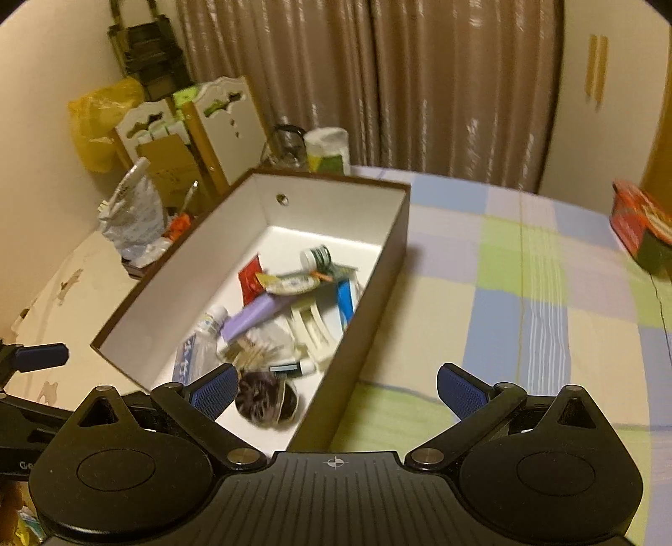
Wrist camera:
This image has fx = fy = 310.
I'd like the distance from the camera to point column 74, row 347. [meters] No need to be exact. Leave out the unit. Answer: 0.76
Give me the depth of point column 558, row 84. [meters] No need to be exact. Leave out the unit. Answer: 0.84
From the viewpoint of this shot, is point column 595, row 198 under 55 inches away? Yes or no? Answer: yes
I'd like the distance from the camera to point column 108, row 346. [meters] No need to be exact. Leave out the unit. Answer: 0.28
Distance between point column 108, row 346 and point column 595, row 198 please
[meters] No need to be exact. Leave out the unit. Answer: 1.15
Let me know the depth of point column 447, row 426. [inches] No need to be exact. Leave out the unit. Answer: 11
